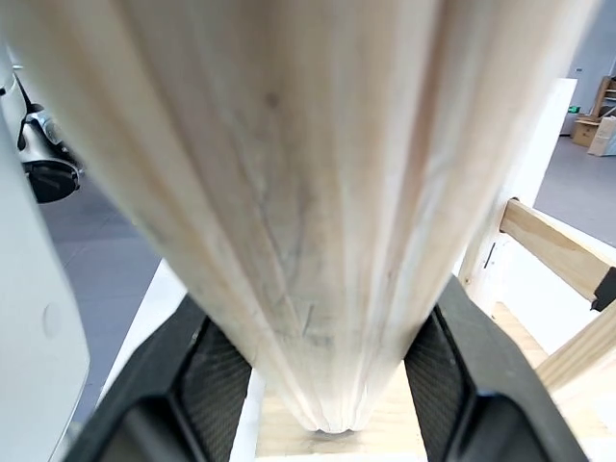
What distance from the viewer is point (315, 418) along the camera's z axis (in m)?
0.100

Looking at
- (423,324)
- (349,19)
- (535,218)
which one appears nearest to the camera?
(349,19)

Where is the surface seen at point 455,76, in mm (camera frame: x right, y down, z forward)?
(16, -20, 35)

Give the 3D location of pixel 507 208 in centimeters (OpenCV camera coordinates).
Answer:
(14.7, -2.8, 23.3)

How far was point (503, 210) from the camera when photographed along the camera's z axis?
0.768 feet

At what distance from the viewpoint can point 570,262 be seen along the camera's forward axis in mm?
181

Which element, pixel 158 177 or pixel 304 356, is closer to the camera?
pixel 158 177

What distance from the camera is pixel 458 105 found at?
0.037 m

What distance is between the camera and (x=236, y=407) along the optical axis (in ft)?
0.245

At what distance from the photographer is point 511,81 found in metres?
0.036

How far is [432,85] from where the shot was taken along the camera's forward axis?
36mm

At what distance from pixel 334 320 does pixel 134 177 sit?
4.3cm

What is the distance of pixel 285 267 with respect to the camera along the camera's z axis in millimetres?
51

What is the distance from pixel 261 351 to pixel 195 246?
0.032 m

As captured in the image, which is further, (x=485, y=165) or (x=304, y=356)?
(x=304, y=356)

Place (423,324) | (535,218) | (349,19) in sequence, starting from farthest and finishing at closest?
1. (535,218)
2. (423,324)
3. (349,19)

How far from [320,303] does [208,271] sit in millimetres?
22

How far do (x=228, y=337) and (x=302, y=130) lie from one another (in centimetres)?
5.1

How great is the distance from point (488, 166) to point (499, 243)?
0.242 meters

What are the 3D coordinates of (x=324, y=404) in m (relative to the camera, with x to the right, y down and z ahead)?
(0.001, 0.049, 0.089)

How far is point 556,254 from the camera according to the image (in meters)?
0.192

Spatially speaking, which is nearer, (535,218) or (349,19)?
(349,19)

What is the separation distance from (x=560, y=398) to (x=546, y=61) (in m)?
0.207
